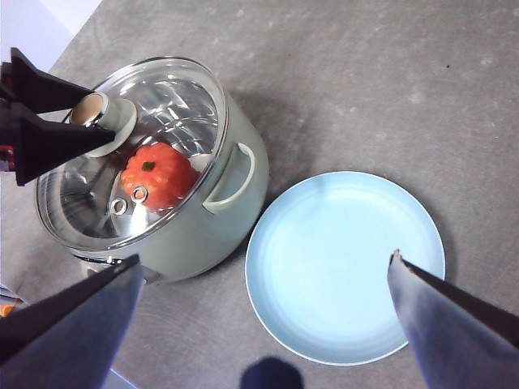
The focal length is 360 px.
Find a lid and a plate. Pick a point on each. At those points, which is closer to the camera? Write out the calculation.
Lid: pixel (174, 96), depth ≈ 45.4 cm
Plate: pixel (345, 267), depth ≈ 38.5 cm
Depths: 38.5 < 45.4
Closer to the camera: plate
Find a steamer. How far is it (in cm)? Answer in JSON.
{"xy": [218, 235], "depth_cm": 38.0}
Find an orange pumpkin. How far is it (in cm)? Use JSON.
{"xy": [158, 174], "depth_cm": 40.0}
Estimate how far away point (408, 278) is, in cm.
11.5
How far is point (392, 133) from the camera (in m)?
0.436
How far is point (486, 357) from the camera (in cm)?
8.3
